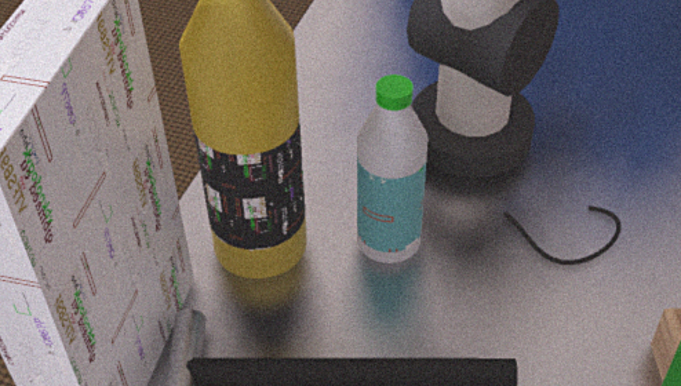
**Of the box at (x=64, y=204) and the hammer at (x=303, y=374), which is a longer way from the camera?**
the hammer

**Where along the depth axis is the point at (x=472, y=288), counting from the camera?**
32.9 inches

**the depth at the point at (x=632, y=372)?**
30.4 inches

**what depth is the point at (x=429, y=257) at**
34.0 inches

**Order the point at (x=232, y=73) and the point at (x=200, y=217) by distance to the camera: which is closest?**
the point at (x=232, y=73)

